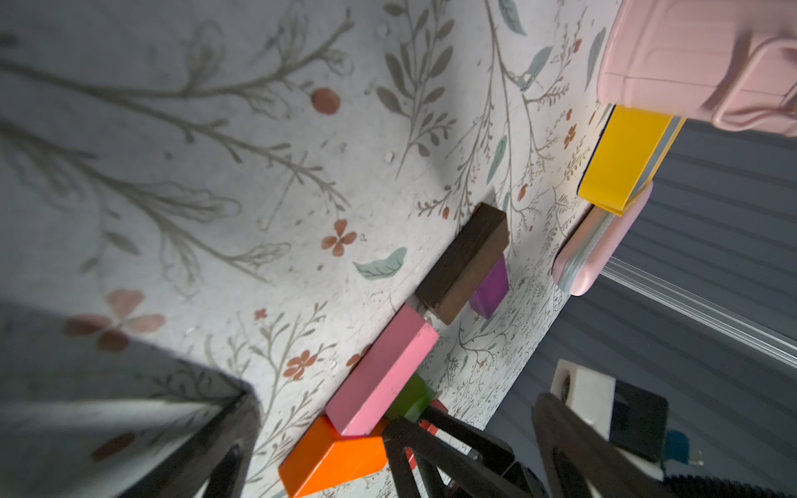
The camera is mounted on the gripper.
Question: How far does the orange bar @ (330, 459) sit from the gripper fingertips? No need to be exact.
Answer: 0.06 m

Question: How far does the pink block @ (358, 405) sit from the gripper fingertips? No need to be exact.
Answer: 0.04 m

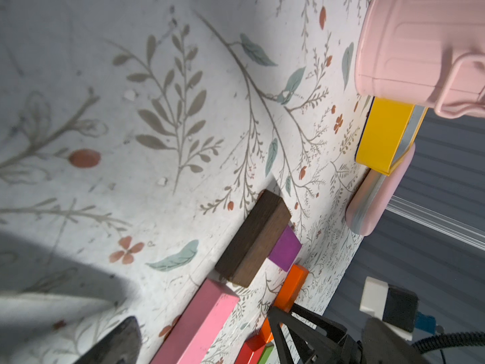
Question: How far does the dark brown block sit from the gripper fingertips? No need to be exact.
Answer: 0.05 m

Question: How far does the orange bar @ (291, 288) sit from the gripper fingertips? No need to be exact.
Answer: 0.17 m

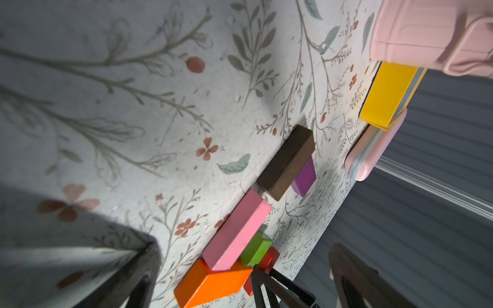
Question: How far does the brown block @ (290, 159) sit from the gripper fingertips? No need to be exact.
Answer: 0.07 m

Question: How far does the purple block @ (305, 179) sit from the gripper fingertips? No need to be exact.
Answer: 0.11 m

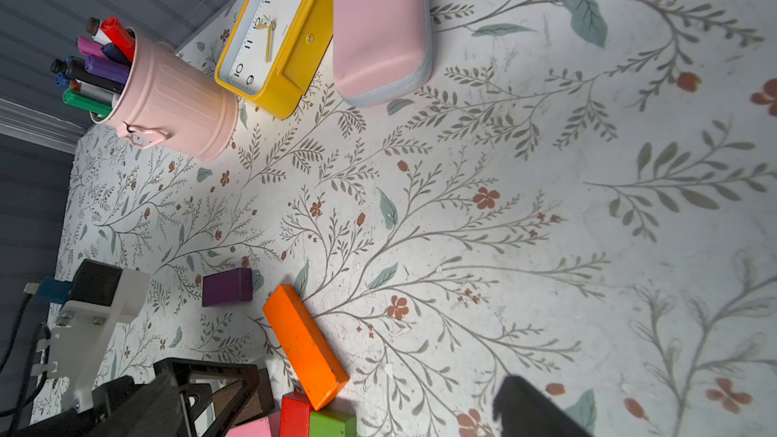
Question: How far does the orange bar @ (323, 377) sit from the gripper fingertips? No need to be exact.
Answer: 0.15 m

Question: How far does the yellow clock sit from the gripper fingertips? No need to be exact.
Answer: 0.31 m

